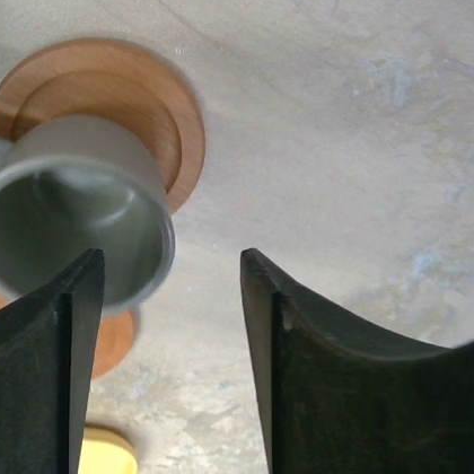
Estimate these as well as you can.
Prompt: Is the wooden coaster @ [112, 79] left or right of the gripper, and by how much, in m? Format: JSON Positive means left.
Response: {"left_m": 0.023}

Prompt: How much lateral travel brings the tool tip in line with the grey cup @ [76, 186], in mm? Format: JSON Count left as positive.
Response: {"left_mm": 41}

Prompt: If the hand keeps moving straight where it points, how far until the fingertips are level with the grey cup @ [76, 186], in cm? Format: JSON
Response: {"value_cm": 4.3}

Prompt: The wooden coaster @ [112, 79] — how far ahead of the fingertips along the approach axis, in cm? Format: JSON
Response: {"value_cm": 6.3}

